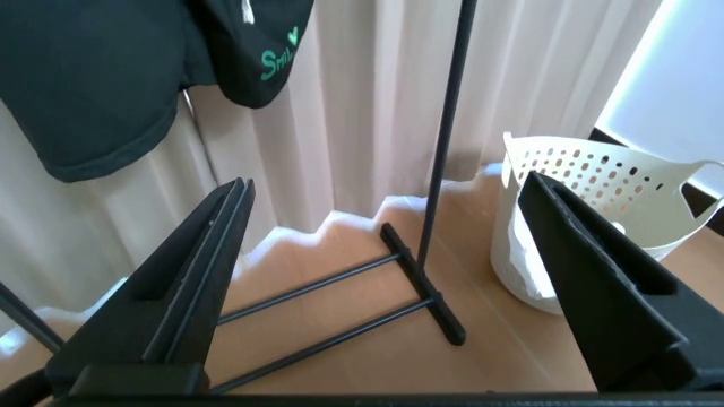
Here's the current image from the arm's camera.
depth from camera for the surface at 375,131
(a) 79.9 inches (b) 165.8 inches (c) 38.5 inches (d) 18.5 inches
(c)
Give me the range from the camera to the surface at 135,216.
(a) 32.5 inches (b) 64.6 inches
(a)
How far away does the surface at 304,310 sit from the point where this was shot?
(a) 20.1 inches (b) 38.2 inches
(b)
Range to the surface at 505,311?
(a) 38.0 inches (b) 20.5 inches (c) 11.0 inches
(a)
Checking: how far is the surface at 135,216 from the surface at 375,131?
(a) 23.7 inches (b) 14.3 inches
(a)
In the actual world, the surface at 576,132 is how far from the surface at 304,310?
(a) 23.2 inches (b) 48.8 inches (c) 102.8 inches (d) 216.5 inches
(b)
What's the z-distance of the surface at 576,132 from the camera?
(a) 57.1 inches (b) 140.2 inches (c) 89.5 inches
(a)
